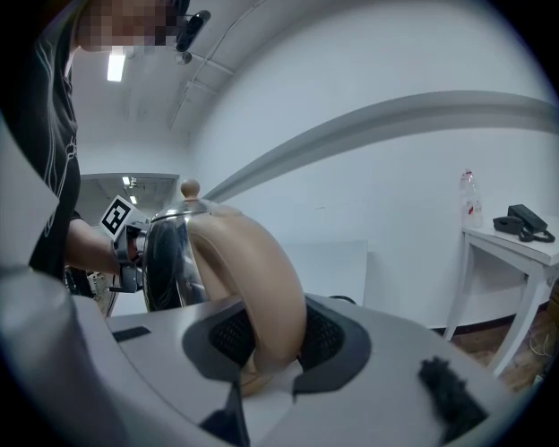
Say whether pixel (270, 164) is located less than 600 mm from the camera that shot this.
No
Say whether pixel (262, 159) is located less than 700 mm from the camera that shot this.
No
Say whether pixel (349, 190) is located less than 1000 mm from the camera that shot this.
Yes
